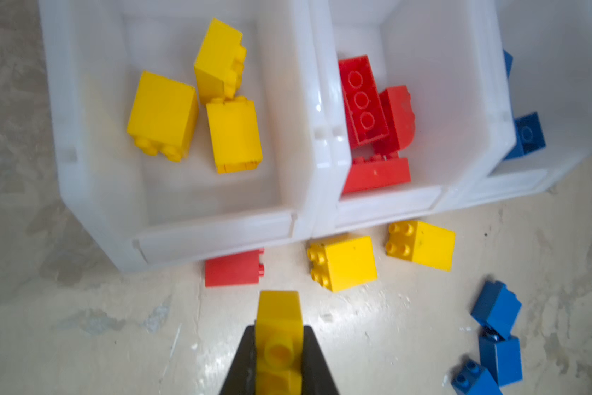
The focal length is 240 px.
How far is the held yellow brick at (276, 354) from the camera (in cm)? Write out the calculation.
True span ≈ 1.5 cm
Opposite edges: (256, 354), (302, 354)
Apparent span = 302 - 256 = 46 px
Distance = focal length * true span / apparent span = 240 * 1.5 / 46 = 7.8 cm
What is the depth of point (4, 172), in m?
0.153
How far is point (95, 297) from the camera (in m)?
0.161
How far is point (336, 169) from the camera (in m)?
0.124
